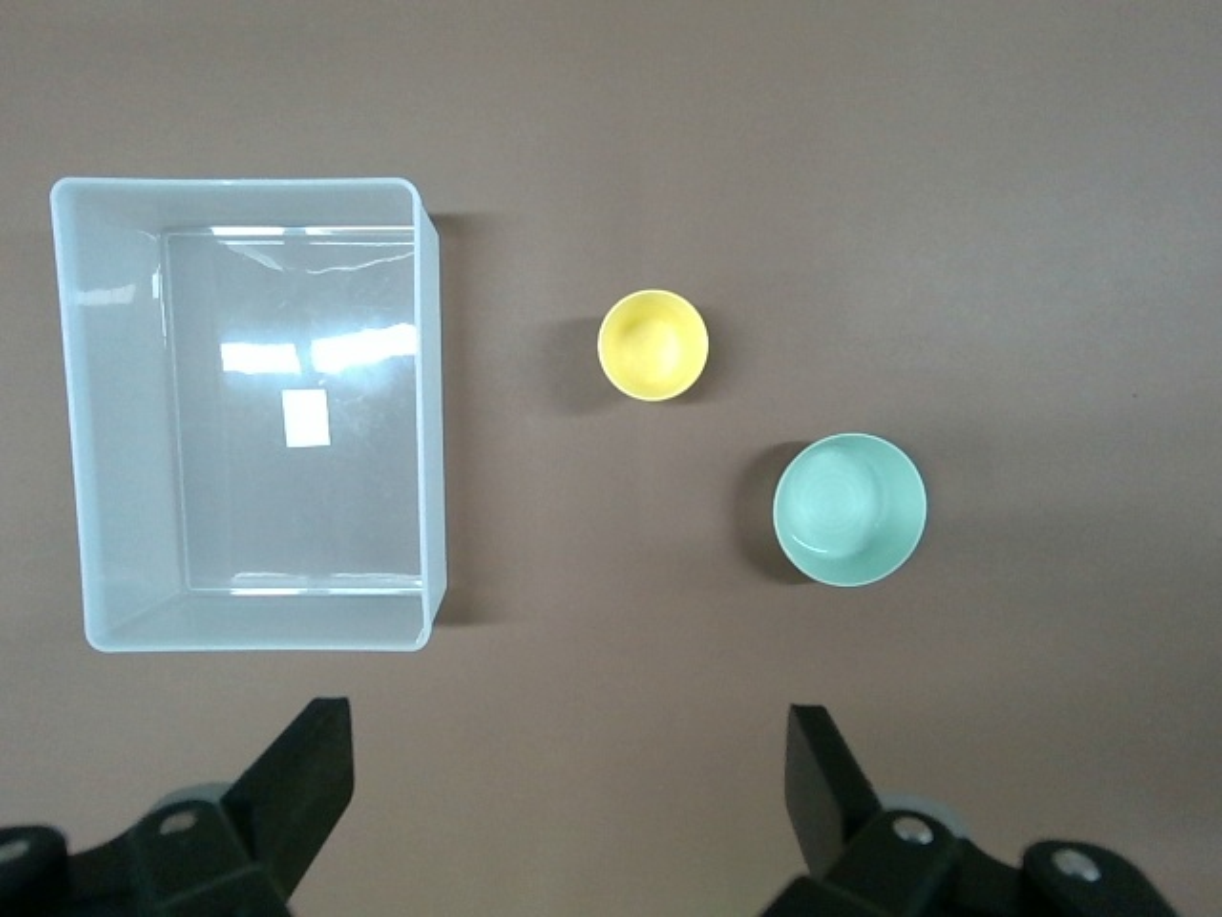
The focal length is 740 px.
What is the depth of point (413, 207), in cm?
53.1
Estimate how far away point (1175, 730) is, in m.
0.643
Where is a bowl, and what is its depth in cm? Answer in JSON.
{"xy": [850, 495], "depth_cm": 61.4}
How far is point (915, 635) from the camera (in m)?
0.629
